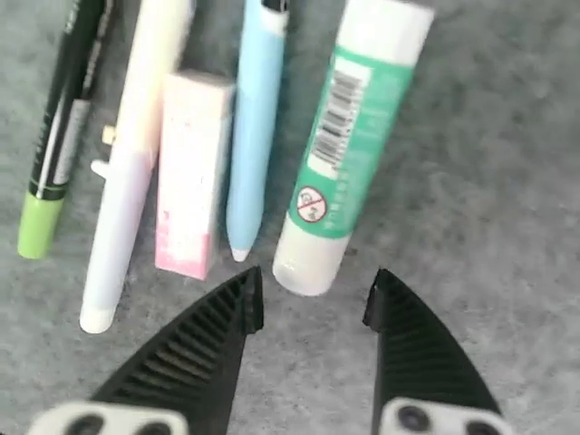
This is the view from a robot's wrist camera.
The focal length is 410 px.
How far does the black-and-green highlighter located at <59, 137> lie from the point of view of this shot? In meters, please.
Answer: around 0.116 m
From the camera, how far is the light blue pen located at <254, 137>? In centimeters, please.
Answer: around 11.1 cm
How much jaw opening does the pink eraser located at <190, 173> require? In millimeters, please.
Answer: around 18 mm
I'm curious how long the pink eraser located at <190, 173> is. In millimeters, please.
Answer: around 60 mm
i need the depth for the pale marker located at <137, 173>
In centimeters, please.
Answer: around 11.9 cm
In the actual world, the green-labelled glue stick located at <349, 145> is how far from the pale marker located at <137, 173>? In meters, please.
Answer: around 0.062 m
